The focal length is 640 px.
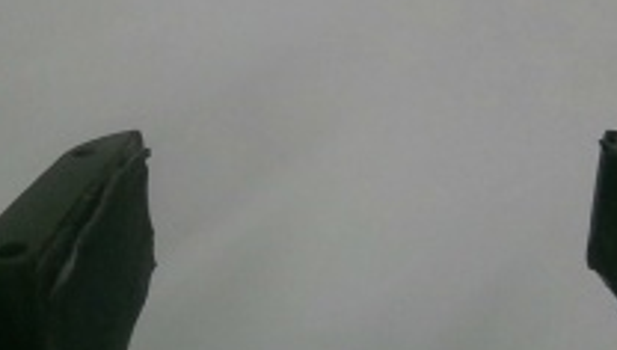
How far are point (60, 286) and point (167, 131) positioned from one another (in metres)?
0.11

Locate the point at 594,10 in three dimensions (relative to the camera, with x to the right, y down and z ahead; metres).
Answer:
(0.122, -0.070, 0.269)

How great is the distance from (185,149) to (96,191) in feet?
0.30

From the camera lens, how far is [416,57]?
22.0 cm

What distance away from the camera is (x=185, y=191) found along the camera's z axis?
0.17 m

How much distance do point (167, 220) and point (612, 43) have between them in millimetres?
202

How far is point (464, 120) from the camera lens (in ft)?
0.71

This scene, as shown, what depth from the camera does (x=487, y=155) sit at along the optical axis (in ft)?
0.70

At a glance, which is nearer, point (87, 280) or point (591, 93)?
point (87, 280)

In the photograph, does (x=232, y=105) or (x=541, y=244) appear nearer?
(x=232, y=105)

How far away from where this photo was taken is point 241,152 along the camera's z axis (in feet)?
0.59

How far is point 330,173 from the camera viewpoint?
18.9 cm

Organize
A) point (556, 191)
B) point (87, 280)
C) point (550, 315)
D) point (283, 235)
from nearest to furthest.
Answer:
1. point (87, 280)
2. point (283, 235)
3. point (550, 315)
4. point (556, 191)

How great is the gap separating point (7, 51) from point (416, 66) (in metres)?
0.13

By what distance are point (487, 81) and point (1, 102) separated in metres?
0.16

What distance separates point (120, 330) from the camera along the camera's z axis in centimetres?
9.0

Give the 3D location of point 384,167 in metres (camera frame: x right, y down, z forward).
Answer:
(0.023, -0.003, 0.197)

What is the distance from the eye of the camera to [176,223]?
0.17 metres

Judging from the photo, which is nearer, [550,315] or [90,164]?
[90,164]

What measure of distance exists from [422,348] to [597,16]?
0.566 feet

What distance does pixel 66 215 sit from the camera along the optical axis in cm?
7.7

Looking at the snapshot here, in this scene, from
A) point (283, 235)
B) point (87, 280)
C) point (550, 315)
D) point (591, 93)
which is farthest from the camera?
point (591, 93)

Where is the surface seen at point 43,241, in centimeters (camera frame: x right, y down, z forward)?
(-2.9, 0.7, 7.1)
